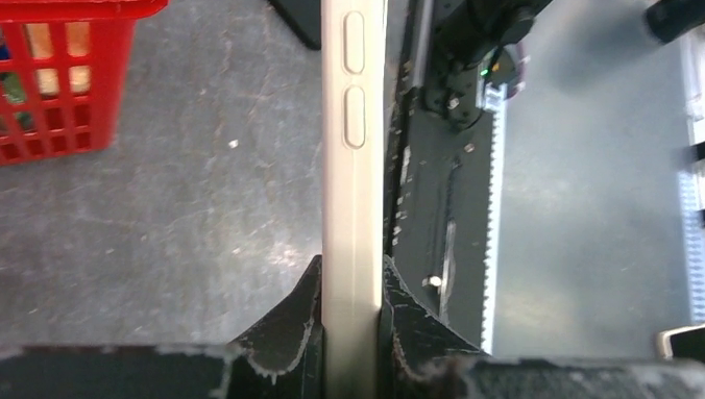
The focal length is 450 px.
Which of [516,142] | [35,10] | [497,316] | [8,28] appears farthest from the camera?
[516,142]

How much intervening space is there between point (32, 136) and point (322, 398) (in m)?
0.295

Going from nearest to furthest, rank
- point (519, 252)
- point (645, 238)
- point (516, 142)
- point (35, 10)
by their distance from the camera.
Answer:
point (35, 10) → point (519, 252) → point (516, 142) → point (645, 238)

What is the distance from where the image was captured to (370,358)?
3.42 inches

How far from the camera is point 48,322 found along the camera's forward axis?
32.2 cm

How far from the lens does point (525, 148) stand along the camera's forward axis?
22.04 inches

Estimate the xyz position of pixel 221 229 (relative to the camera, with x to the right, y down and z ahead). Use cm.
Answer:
(-11.2, 2.6, 38.8)

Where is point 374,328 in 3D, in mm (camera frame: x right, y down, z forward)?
(4, 25, 87)

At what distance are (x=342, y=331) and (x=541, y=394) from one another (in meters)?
0.058

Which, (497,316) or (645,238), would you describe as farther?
(645,238)

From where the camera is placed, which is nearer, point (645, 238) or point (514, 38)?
point (514, 38)

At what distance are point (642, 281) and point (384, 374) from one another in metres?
0.629

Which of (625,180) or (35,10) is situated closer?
(35,10)

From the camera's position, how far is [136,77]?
1.294ft

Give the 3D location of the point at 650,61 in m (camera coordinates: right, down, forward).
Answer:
(0.487, -0.225, 0.729)

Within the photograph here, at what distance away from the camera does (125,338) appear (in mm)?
338

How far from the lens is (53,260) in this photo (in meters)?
0.333

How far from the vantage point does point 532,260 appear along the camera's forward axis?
1.691ft

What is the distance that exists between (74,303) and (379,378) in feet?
1.064

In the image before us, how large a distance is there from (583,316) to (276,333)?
1.762ft

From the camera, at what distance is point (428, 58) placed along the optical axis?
0.526 metres

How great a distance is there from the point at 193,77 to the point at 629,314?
0.573 metres

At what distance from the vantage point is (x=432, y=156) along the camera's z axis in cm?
49.9
